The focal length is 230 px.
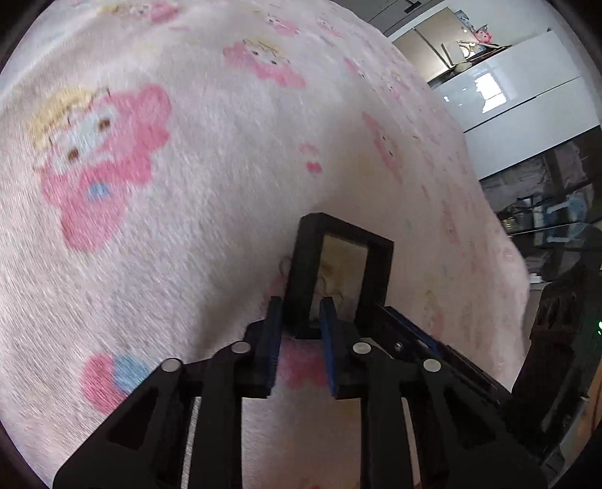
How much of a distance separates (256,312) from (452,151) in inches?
28.64

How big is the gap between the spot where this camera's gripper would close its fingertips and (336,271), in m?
0.029

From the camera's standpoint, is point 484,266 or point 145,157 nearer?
point 145,157

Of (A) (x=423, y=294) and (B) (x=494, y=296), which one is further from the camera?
(B) (x=494, y=296)

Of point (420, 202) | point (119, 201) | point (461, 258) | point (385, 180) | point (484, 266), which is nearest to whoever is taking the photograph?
point (119, 201)

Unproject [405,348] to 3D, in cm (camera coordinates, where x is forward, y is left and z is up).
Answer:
(10.5, -5.6, -5.5)

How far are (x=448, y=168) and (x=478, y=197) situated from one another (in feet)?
1.214

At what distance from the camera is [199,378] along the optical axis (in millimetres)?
61

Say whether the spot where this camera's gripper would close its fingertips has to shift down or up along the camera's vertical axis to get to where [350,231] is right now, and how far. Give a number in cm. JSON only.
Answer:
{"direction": "up", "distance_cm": 4.2}

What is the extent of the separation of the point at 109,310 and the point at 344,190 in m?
0.154

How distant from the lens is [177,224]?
8.4cm

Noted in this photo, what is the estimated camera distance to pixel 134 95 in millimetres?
77

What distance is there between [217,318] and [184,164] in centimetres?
6.9

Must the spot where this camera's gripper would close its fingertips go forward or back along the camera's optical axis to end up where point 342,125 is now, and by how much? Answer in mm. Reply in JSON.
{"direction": "forward", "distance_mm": 55}

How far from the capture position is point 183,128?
0.092 m

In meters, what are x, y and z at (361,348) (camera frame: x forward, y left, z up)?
(0.076, -0.022, -0.037)

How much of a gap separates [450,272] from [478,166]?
64.85 inches

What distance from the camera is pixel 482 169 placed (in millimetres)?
1288

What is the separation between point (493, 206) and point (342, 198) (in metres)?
2.003

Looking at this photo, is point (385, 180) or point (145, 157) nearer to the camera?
point (145, 157)

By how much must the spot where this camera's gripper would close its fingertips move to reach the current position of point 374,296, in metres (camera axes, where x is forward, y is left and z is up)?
(0.006, -0.047, 0.003)

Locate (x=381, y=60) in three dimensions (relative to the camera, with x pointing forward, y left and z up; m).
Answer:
(0.458, -0.225, 0.512)

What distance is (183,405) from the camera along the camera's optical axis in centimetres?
5.2

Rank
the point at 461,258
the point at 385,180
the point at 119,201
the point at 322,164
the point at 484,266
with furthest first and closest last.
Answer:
the point at 484,266 > the point at 461,258 > the point at 385,180 > the point at 322,164 > the point at 119,201

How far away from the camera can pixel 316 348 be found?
11.4 centimetres

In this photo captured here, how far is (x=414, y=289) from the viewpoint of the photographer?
19.6 centimetres

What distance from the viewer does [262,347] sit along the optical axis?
0.078 metres
